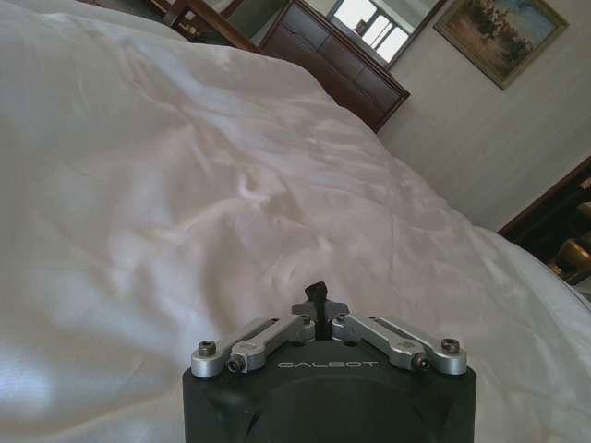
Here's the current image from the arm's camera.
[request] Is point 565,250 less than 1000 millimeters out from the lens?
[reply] no
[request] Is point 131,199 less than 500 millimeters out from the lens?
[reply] yes
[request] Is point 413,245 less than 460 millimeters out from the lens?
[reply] no
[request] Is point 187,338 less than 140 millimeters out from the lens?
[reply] no
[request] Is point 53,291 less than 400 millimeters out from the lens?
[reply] yes
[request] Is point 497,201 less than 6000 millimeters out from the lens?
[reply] yes
